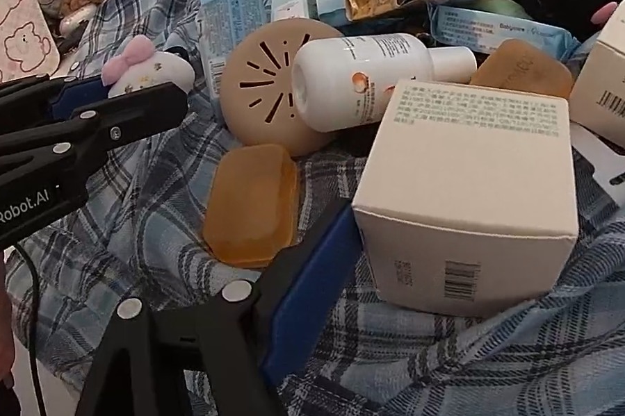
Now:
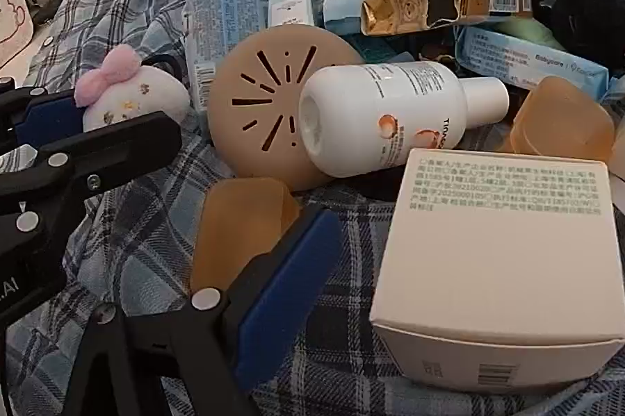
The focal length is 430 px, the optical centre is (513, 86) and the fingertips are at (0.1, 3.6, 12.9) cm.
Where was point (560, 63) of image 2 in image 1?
[522, 28]
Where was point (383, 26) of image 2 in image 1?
[364, 11]
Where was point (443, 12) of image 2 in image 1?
out of view
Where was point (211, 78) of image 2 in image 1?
[222, 70]
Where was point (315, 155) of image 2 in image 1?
[304, 113]
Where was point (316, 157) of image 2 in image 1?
[305, 115]
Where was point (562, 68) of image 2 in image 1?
[523, 32]
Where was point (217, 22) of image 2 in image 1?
[226, 23]
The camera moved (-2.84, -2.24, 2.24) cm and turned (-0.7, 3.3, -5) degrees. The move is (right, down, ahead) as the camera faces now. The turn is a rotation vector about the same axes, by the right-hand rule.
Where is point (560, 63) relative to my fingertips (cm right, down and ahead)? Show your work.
Match in image 1: (522, 28)
Lens distortion: small
Corrected for the turn = (522, 28) rotated by (0.7, -3.3, 5) degrees = (503, 23)
Shift in x = 503 - 560 = -57 px
Pixels from centre = 503 - 513 = -10 px
Depth = (focal length * move right - pixels from centre * move ahead) / shift = (430 * (-2.84) - (-10) * 2.24) / (-57) = (-1221.2 - (-22.4)) / (-57) = -1198.8 / (-57) = 21.0 cm
Right of the camera = (x - centre x) * depth / focal length = (560 - 513) * 21.0 / 430 = 2.3 cm
Down from the camera = (y - centre y) * depth / focal length = (63 - 86) * 21.0 / 430 = -1.1 cm
From the fingertips = (right, down, depth) - fingertips = (2.3, -1.1, 21.0) - (0.1, 3.6, 12.9) = (2.2, -4.7, 8.1) cm
Is that point where the fingertips would close? no
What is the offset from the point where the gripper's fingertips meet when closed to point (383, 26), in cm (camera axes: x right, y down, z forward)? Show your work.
Match in image 1: (364, 11)
Lens distortion: too large to triangulate
Depth by eye ~ 18.9 cm
Right of the camera ~ -6.0 cm
Down from the camera ~ -2.7 cm
From the fingertips = (right, down, depth) - fingertips = (-6.0, -2.7, 18.9) - (0.1, 3.6, 12.9) = (-6.1, -6.3, 6.0) cm
Is that point where the fingertips would close? no
